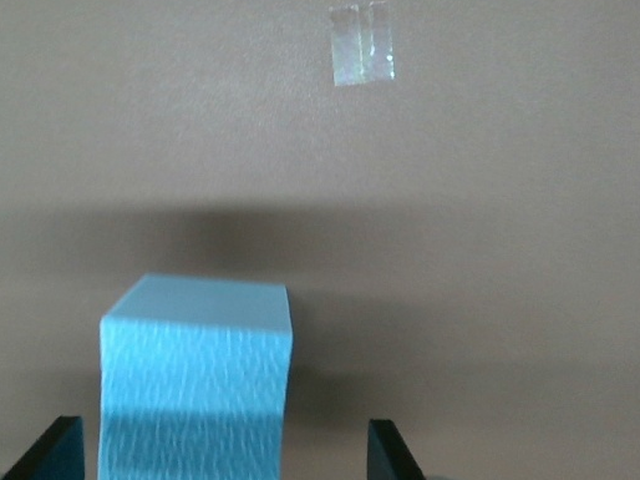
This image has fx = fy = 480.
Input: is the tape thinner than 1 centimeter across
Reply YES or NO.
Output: NO
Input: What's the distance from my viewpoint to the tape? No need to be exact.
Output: about 19 centimeters
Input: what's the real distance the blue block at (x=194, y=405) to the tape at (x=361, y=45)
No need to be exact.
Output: about 15 centimeters
